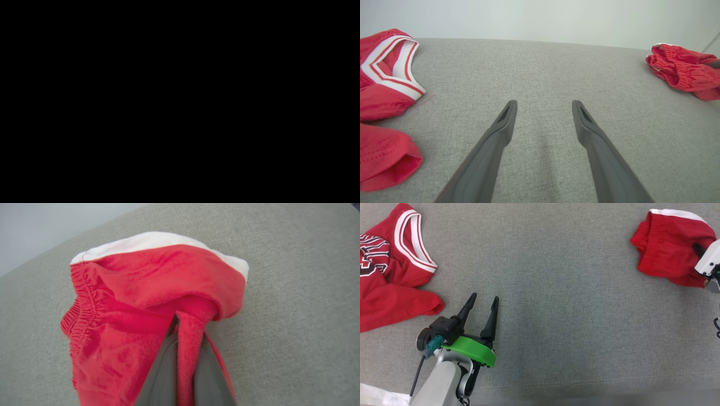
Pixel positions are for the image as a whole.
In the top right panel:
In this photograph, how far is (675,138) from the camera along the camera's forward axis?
178mm

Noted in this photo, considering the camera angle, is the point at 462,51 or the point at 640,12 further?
the point at 640,12

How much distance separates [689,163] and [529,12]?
49.4 cm

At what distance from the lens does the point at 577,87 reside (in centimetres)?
21.8

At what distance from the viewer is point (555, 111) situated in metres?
0.17

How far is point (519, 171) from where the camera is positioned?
121 millimetres

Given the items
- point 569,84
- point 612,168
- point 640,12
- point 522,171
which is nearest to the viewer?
point 612,168

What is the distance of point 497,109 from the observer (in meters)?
0.16

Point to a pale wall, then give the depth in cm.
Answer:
(540, 17), 44.9 cm

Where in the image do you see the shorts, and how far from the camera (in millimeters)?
(683, 71), 268 millimeters

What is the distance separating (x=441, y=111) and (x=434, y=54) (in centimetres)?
13.4

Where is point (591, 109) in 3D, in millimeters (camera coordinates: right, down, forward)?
(71, 19, 188)

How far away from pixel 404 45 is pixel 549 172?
28.5 centimetres

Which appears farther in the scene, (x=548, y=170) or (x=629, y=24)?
(x=629, y=24)

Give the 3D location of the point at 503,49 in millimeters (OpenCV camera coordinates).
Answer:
(-73, -94, 271)

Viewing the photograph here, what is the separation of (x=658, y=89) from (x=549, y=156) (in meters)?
0.27

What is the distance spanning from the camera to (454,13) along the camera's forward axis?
353 millimetres

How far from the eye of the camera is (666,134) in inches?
7.15

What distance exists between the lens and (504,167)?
0.12 m
